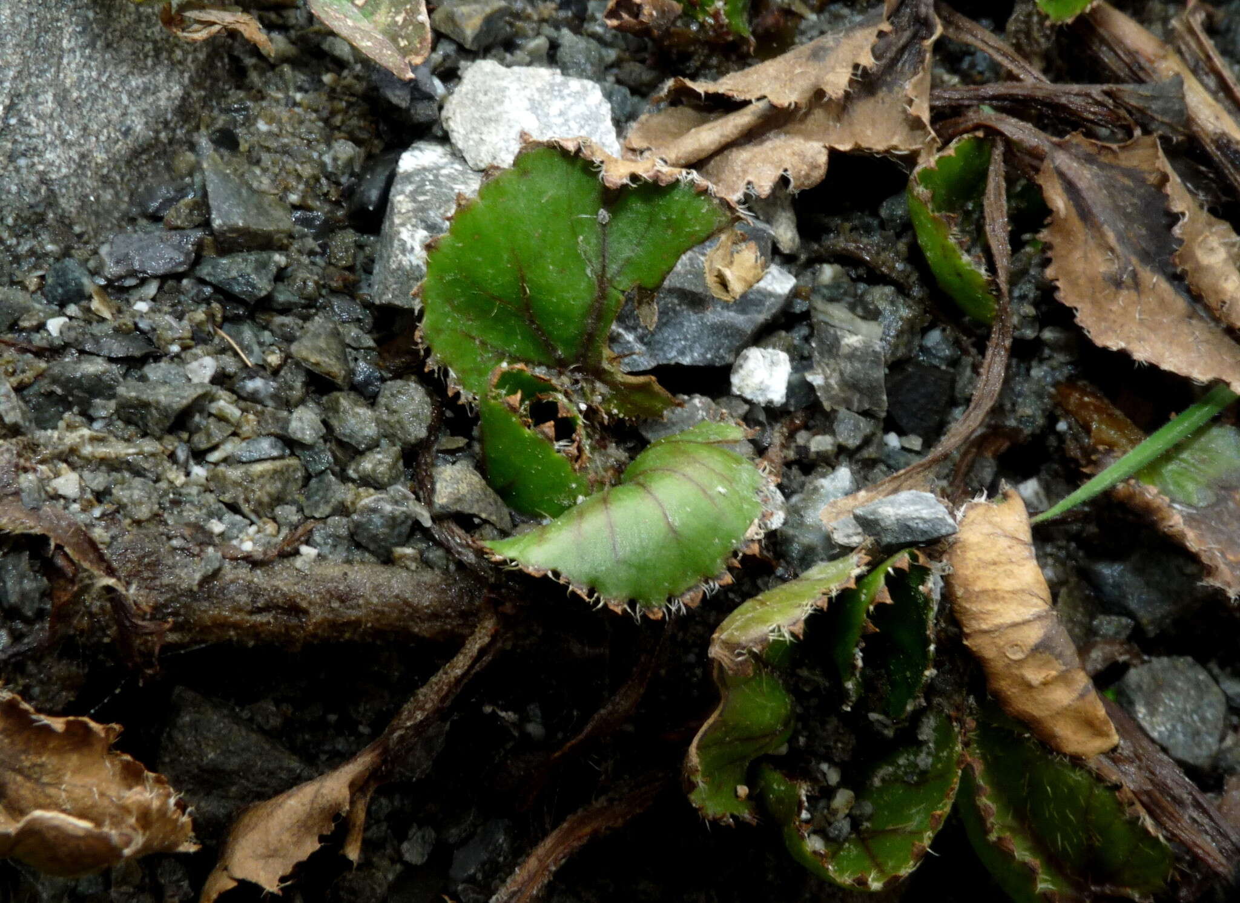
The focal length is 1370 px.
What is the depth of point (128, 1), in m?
0.151
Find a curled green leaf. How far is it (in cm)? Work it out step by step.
Pixel: (652, 524)
Edges: (536, 574), (761, 474)
Size in pixels = sqrt((761 - 536)^2 + (574 - 474)^2) = 246 px
Real size ≈ 2.4 cm
Distance = focal length * real size / size in pixels = 1370 * 2.4 / 246 = 13.4 cm
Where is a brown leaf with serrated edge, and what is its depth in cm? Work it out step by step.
Pixel: (1022, 630)
Edges: (967, 505), (1081, 757)
Size in pixels = sqrt((1081 - 967)^2 + (757 - 505)^2) = 277 px
Real size ≈ 2.8 cm
Distance = focal length * real size / size in pixels = 1370 * 2.8 / 277 = 13.8 cm
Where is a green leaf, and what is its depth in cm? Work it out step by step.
Pixel: (556, 274)
Edges: (432, 346), (702, 190)
Size in pixels = sqrt((702 - 432)^2 + (346 - 190)^2) = 312 px
Real size ≈ 3.3 cm
Distance = focal length * real size / size in pixels = 1370 * 3.3 / 312 = 14.5 cm
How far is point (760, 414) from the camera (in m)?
0.159
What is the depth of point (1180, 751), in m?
0.154
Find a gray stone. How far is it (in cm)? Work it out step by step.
Pixel: (700, 317)
Edges: (614, 351), (795, 279)
Size in pixels = sqrt((795 - 614)^2 + (351 - 279)^2) = 195 px
Real size ≈ 2.2 cm
Distance = focal length * real size / size in pixels = 1370 * 2.2 / 195 = 15.5 cm
